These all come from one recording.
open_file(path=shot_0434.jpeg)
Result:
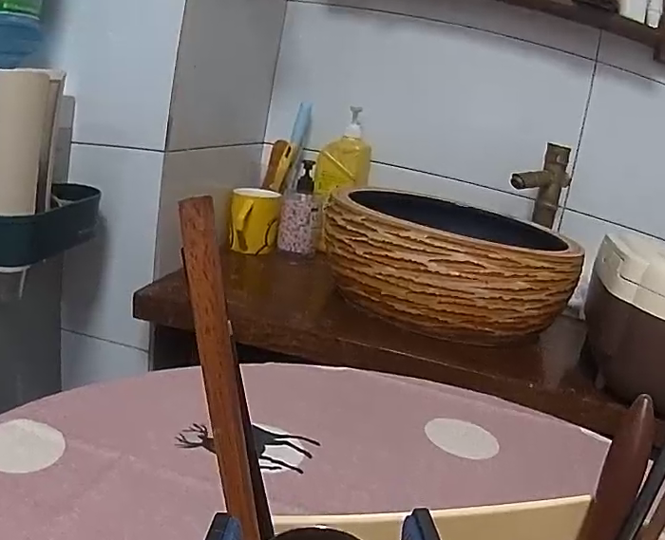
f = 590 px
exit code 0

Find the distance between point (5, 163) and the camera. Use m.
0.57 m

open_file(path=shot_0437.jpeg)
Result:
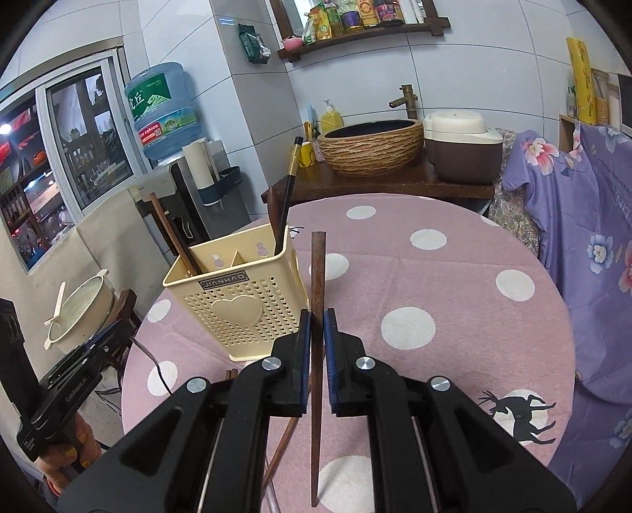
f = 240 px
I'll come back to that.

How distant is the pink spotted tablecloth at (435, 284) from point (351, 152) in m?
0.50 m

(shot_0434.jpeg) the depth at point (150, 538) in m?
0.32 m

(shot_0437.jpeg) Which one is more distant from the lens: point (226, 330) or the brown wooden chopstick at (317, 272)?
point (226, 330)

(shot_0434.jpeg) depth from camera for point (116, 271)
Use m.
0.82 m

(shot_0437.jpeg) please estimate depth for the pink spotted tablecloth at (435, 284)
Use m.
0.33 m

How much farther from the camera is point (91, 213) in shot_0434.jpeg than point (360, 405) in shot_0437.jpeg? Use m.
0.66 m

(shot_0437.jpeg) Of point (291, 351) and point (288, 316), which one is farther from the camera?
point (288, 316)

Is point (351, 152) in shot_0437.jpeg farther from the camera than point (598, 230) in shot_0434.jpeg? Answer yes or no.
no

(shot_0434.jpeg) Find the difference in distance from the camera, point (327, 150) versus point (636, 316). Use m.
0.43 m

